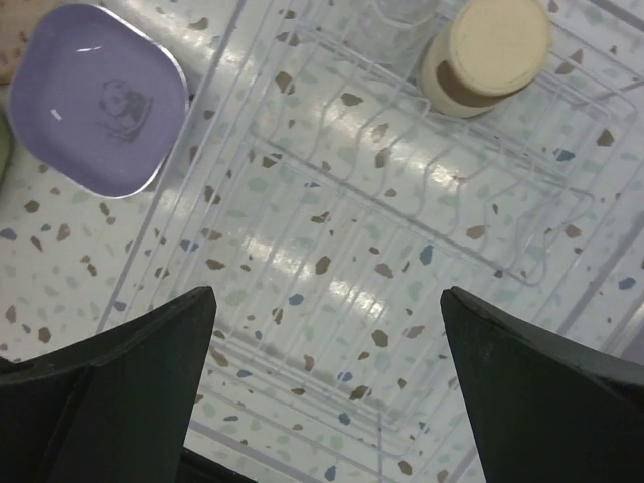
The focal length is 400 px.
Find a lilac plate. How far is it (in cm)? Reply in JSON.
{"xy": [99, 96], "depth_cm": 37.0}
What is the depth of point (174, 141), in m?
0.36
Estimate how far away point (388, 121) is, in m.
0.37
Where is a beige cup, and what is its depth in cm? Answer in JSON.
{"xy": [490, 52], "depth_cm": 24.8}
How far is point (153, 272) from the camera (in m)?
0.41
